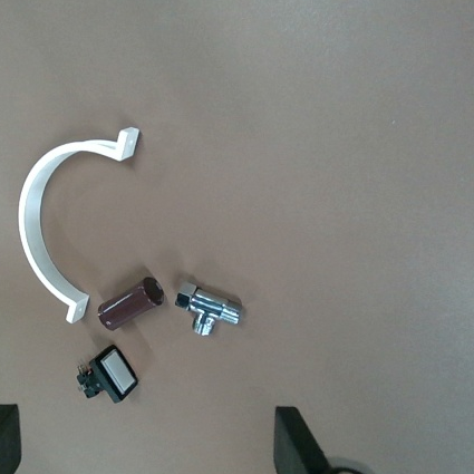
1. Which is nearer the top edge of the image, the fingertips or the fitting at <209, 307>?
the fitting at <209, 307>
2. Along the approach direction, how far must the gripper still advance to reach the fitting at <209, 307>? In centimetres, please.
22.1 centimetres
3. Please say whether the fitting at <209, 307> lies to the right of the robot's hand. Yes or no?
yes
